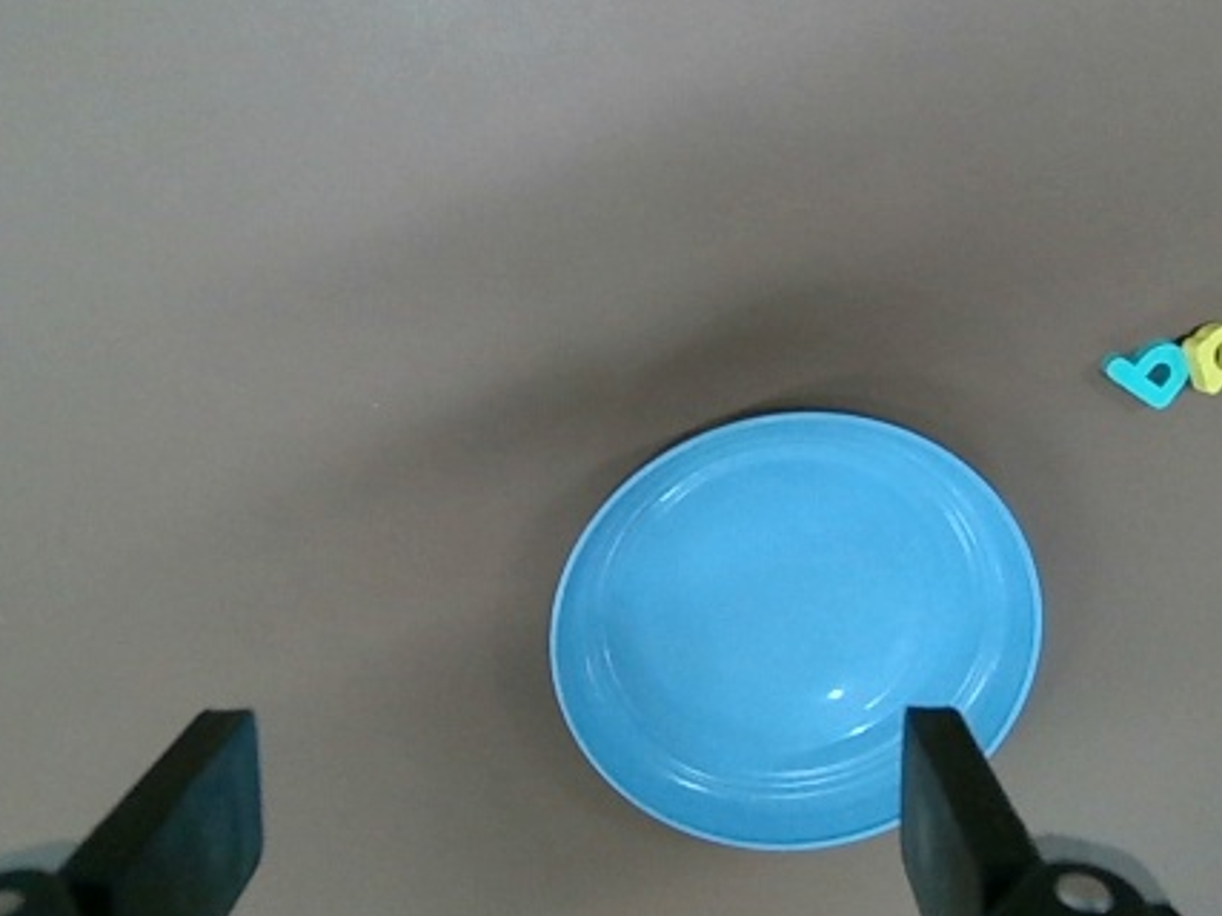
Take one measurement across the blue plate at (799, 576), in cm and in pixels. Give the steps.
Real size ≈ 19.5 cm
Edges: (598, 772), (984, 485)
Size in pixels = √((984 − 598)² + (772 − 485)²) = 481 px
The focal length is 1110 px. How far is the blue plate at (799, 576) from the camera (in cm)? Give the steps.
Depth = focal length × real size / size in pixels = 1110 × 19.5 / 481 = 45.0 cm
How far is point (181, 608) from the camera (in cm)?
45.5
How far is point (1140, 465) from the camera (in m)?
0.454
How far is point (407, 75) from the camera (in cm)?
40.3
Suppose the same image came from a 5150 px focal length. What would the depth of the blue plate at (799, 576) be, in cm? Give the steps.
Depth = focal length × real size / size in pixels = 5150 × 19.5 / 481 = 208.8 cm
